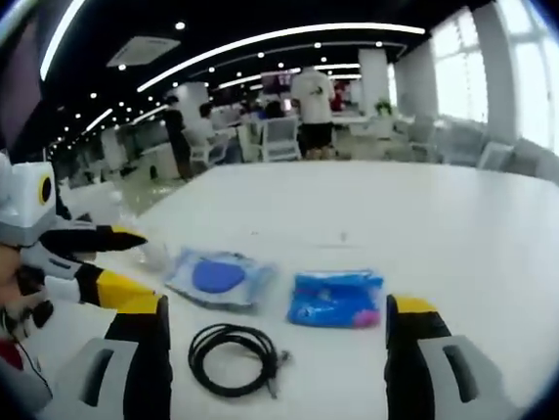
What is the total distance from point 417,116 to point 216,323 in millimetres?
3035

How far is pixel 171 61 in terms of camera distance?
3.134m

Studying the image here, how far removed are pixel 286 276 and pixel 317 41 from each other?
17.659ft

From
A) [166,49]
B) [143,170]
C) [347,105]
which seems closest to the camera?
[166,49]

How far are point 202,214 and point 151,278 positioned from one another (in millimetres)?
274

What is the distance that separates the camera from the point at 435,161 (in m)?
1.732

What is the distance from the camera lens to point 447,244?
32.4 cm

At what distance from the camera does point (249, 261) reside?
37.5 cm

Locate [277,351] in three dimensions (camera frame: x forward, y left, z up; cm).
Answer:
(21.8, 0.2, -18.0)

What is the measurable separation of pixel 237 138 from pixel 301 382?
3.699 meters

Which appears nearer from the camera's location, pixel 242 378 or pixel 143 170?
pixel 242 378

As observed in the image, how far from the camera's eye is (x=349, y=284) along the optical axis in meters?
0.264

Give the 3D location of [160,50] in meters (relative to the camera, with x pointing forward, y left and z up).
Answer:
(2.159, 1.893, 2.559)

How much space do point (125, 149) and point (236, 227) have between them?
17.406 feet

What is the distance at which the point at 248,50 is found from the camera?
391.2 cm

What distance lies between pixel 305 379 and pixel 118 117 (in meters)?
5.865

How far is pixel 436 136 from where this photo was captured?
1793mm

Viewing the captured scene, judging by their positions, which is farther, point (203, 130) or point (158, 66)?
point (158, 66)

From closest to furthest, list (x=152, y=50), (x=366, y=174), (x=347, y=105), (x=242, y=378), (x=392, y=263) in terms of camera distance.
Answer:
1. (x=242, y=378)
2. (x=392, y=263)
3. (x=366, y=174)
4. (x=152, y=50)
5. (x=347, y=105)

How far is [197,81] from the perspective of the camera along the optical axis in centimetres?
448.4

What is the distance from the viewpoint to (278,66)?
4.618 meters

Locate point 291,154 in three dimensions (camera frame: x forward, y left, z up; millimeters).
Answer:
(2494, -152, 689)

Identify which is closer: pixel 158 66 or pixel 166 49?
pixel 166 49
